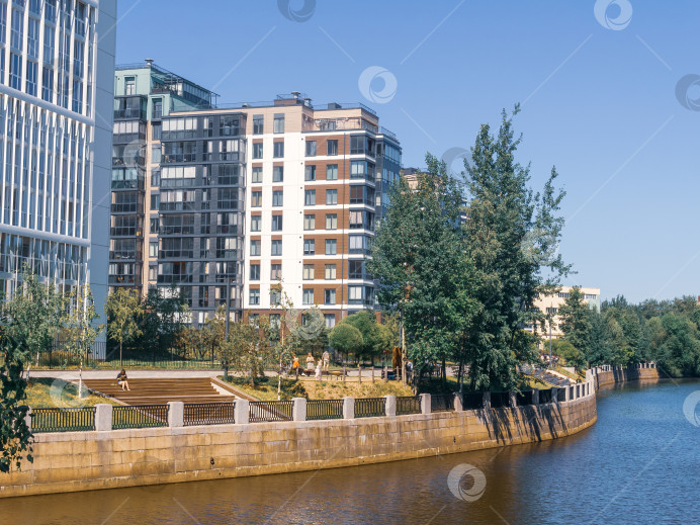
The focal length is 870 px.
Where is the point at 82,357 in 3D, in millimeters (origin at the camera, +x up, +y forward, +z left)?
(-4515, 41457, 12701)

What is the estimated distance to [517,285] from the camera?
162 ft

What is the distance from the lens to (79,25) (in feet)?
203

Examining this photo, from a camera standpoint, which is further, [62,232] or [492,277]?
[62,232]

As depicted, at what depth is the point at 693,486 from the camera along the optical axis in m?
38.0

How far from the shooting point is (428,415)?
4311 centimetres

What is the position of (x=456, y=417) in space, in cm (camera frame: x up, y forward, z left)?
(-806, 4519, -556)

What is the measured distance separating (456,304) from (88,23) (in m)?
35.8

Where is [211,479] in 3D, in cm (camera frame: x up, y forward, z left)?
(-843, 3378, 535)

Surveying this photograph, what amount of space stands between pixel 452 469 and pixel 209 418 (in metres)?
11.5

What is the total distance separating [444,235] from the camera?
47.8 m

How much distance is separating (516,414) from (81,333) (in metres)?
24.7

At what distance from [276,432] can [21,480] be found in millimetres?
10522

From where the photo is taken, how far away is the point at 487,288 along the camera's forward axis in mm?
46784

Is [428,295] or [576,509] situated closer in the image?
[576,509]

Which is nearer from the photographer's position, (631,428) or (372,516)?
(372,516)

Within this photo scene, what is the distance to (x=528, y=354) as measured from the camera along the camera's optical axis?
4995 cm

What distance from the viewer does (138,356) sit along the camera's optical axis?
67.7 meters

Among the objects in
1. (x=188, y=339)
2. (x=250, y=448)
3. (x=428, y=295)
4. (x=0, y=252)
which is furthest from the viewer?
(x=188, y=339)

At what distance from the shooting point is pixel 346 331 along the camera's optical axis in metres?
66.2

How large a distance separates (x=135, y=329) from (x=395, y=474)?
3022 centimetres

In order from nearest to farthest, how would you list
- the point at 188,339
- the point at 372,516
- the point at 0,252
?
the point at 372,516 → the point at 0,252 → the point at 188,339

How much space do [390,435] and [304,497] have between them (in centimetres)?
979
